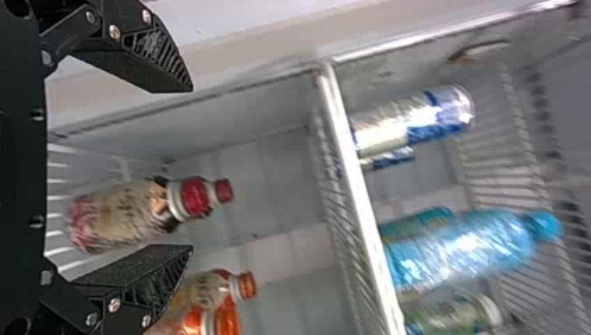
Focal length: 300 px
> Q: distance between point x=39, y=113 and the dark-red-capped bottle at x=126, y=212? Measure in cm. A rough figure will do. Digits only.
23
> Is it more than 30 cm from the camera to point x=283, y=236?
yes
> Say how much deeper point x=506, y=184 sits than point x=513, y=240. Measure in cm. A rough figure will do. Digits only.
19
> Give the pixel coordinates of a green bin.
green bin not found
